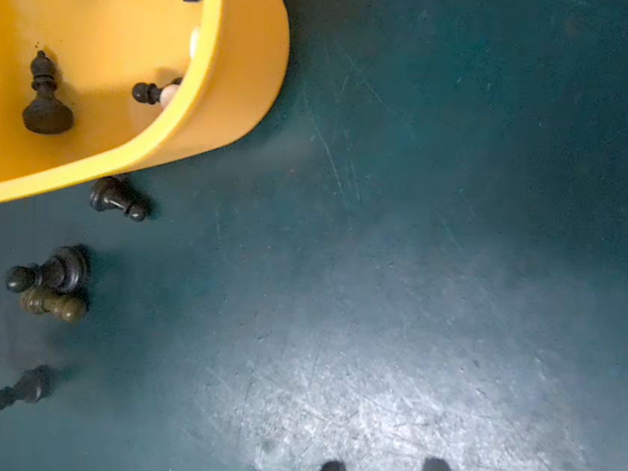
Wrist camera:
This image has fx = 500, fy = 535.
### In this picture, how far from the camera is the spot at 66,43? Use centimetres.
Around 25 cm.

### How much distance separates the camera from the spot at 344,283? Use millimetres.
It's 208 mm away.

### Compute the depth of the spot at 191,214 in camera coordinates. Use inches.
Close to 9 in.

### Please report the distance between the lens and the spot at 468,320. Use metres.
Roughly 0.19 m.

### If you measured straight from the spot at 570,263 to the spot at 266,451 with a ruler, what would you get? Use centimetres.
The distance is about 15 cm.

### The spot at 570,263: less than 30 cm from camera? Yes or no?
Yes.

